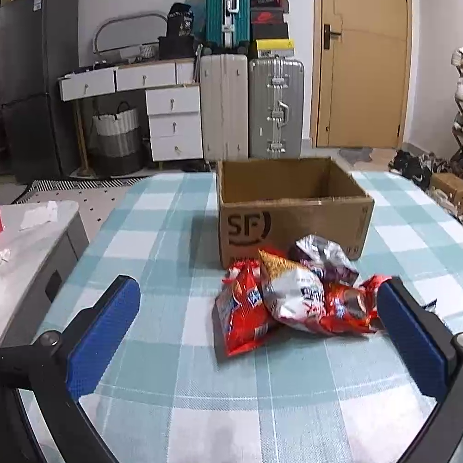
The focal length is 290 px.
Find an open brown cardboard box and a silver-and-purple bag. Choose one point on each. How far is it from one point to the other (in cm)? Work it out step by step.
Open brown cardboard box: at (294, 212), depth ≈ 47.3 cm
Silver-and-purple bag: at (324, 258), depth ≈ 42.5 cm
Gap in the image plane ≈ 8.1 cm
Depth gap = 47.3 − 42.5 = 4.8 cm
Total distance = √(gap in the image plane² + depth gap²) = √(8.1² + 4.8²) = 9.4 cm
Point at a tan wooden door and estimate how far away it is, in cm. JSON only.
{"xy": [363, 31], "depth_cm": 238.9}
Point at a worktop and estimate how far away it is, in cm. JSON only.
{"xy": [266, 438], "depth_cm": 23.7}
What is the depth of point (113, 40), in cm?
215.6
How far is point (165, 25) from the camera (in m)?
2.165
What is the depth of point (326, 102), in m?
2.666
